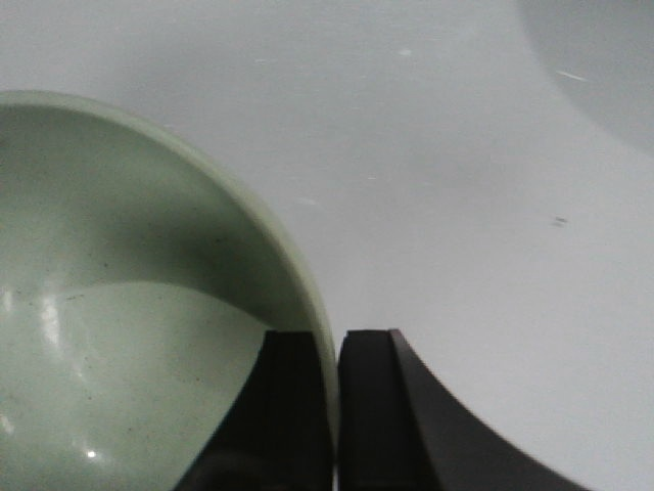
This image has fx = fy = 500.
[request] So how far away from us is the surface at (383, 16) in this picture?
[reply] 24.2 cm
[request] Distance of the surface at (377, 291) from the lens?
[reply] 24.2 cm
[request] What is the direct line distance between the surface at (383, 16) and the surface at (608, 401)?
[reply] 20.6 cm
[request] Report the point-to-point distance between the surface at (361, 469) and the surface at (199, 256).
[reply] 10.1 cm
